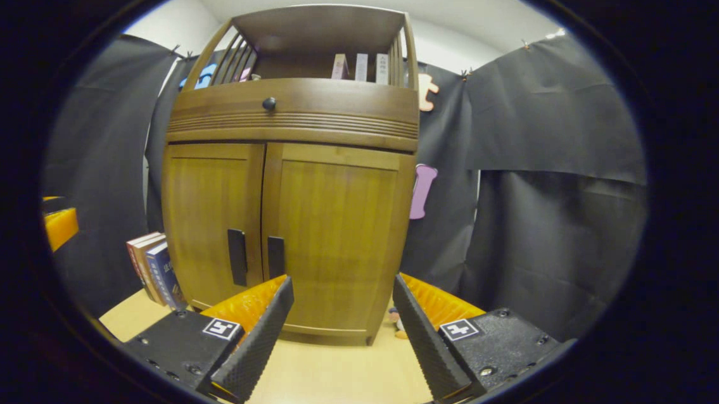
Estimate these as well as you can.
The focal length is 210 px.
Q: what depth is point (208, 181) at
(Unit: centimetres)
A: I'd say 32.7 centimetres.
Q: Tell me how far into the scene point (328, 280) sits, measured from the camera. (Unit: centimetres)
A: 38.5 centimetres from the camera.
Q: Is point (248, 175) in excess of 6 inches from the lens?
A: yes
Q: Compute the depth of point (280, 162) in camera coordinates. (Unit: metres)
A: That's 0.340 metres.
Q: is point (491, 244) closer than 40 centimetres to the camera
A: no
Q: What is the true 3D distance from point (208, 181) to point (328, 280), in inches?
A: It comes to 13.5 inches.
